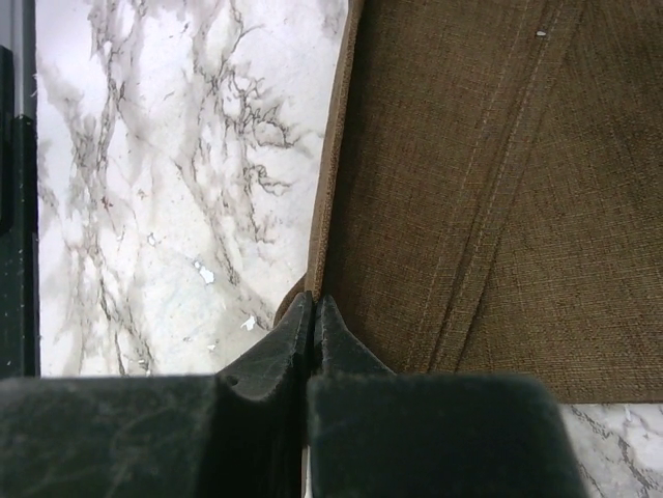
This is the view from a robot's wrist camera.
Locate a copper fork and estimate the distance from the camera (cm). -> The camera can't see the copper fork from here.
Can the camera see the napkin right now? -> Yes
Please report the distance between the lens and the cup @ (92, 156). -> No cup in view, so I can't say.
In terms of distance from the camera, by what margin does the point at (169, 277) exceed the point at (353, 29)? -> Around 5.7 cm deeper.
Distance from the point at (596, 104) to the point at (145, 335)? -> roughly 25.8 cm
